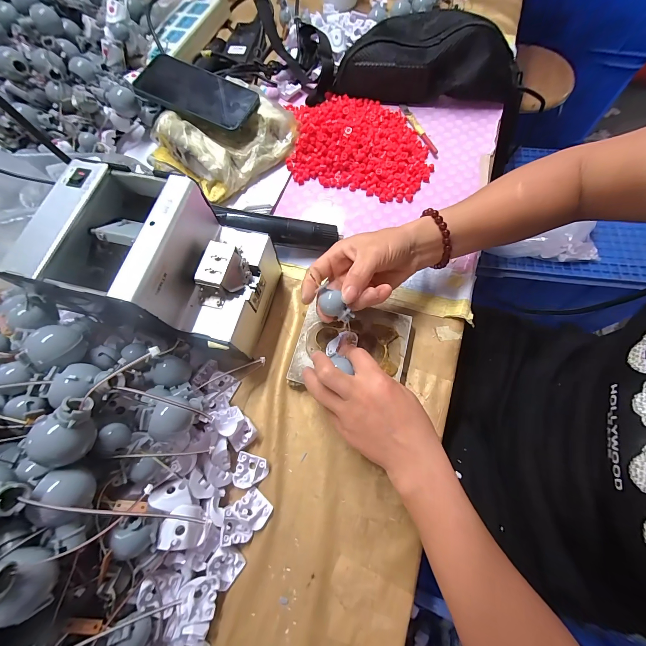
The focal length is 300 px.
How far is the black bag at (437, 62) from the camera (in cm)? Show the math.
Opposite edges: (335, 73), (517, 70)
Actual size across the view ≈ 26.9 cm
Size in pixels = √((517 - 335)² + (73 - 70)²) = 182 px
Distance = focal length · actual size / size in pixels = 300 · 26.9 / 182 = 44.3 cm
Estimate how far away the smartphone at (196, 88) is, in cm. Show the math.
Opposite edges: (141, 71), (250, 116)
Actual size across the view ≈ 16.7 cm
Size in pixels = √((250 - 141)² + (116 - 71)²) = 118 px
Distance = focal length · actual size / size in pixels = 300 · 16.7 / 118 = 42.5 cm
